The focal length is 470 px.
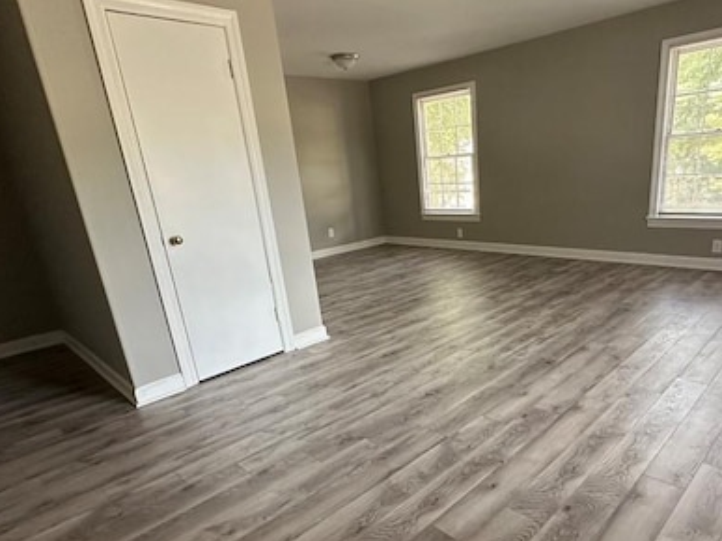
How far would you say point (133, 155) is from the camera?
292 centimetres

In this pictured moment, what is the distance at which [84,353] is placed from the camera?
4.00 m

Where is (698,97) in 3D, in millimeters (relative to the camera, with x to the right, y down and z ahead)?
(3312, -1667, 4357)

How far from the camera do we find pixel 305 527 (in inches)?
67.5

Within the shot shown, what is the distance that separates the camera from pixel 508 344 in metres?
3.17

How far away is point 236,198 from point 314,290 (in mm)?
904

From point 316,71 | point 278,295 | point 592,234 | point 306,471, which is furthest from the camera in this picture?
point 316,71

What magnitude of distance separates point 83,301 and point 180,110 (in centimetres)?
149

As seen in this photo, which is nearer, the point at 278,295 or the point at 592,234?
the point at 278,295

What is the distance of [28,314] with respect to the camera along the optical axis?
4479 millimetres

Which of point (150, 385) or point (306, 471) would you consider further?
point (150, 385)

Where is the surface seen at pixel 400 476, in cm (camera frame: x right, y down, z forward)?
(18, 90, 192)

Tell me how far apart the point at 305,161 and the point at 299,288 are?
4.05 meters

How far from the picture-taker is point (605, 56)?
16.2ft

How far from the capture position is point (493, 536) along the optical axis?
1.50 metres

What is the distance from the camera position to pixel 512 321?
11.9 feet

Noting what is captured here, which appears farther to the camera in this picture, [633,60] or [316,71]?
[316,71]

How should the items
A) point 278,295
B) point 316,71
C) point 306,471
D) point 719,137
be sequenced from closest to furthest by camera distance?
1. point 306,471
2. point 278,295
3. point 719,137
4. point 316,71

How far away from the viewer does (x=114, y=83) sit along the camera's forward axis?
2853 millimetres

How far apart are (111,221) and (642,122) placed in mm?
4895

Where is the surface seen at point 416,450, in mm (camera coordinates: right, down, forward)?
(274, 853, 2088)

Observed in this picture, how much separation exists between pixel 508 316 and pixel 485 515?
237cm

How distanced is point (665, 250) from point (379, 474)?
14.4 ft
